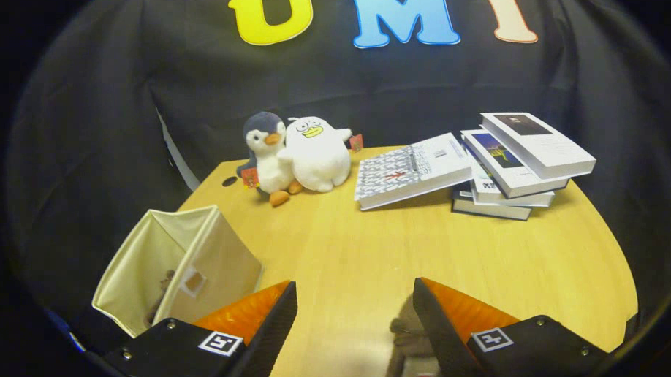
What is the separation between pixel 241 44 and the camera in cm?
66.9

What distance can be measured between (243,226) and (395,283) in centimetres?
36.9

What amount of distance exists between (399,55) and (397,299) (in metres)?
0.751

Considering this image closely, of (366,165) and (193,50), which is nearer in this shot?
(366,165)

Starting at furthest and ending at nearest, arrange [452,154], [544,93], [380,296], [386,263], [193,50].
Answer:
[193,50]
[544,93]
[452,154]
[386,263]
[380,296]

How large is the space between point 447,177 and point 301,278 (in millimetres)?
335

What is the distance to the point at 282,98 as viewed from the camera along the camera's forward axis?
30.89 inches

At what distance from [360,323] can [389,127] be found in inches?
27.48

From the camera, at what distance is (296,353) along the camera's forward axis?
0.265 meters

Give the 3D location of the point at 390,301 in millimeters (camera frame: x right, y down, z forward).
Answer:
(79, 192, 312)

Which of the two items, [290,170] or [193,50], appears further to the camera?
[193,50]

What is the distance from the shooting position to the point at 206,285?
251 mm

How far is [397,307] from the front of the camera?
0.990 ft

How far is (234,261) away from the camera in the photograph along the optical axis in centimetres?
32.6

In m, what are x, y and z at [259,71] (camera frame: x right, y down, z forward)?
(-0.280, -0.474, 0.730)

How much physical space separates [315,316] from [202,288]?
0.576ft

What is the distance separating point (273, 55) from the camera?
2.258 feet

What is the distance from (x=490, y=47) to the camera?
52.4 cm

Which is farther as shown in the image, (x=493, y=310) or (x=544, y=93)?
(x=544, y=93)

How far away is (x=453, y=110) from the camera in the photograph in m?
0.706

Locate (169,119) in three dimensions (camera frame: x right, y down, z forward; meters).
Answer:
(-0.783, -0.369, 0.883)

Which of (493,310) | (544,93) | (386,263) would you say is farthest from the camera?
(544,93)

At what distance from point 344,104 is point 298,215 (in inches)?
18.78
